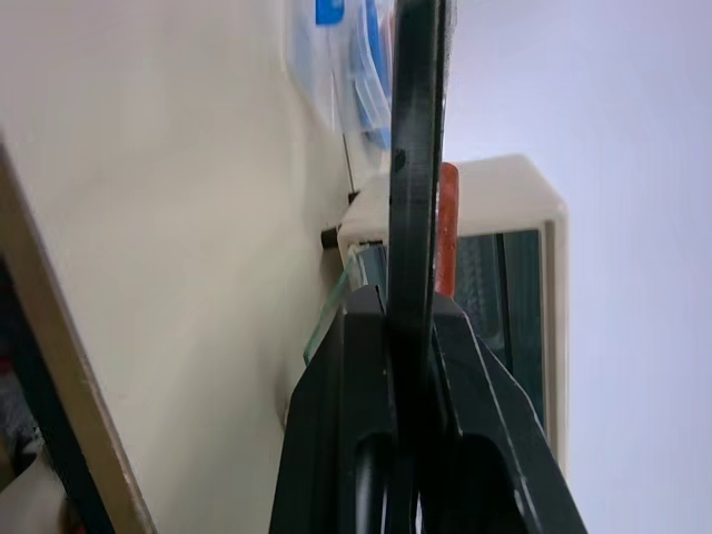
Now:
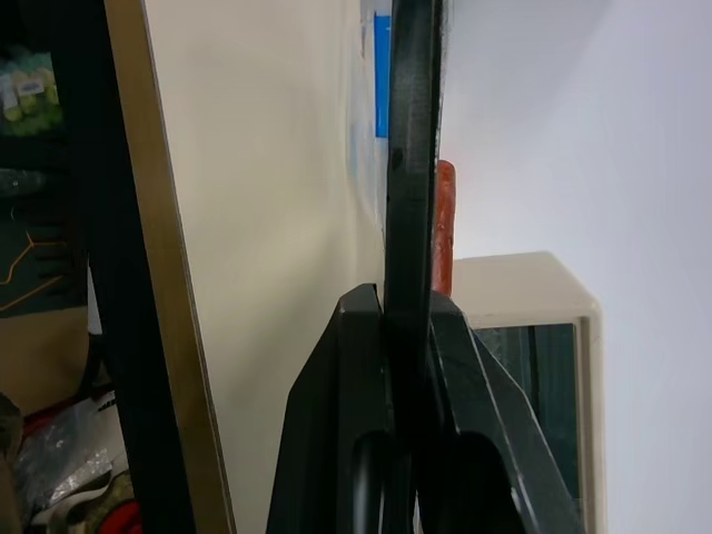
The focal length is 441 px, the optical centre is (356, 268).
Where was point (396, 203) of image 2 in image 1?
on the gripper
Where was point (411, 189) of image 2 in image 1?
on the gripper
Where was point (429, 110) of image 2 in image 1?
on the gripper
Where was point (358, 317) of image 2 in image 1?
on the gripper
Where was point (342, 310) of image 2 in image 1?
on the gripper
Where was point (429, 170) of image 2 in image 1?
on the gripper
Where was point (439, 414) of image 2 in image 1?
on the gripper
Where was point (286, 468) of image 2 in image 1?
on the gripper
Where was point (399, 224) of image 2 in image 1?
on the gripper
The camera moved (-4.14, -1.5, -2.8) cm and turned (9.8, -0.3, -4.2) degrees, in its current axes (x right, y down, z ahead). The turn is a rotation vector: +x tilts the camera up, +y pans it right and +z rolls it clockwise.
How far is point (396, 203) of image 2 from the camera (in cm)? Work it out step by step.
In image 1: it moves with the camera, so can't triangulate
Depth by eye ≈ 6.2 cm
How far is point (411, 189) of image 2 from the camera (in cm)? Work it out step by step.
In image 1: it moves with the camera, so can't triangulate
Depth by eye ≈ 6.1 cm
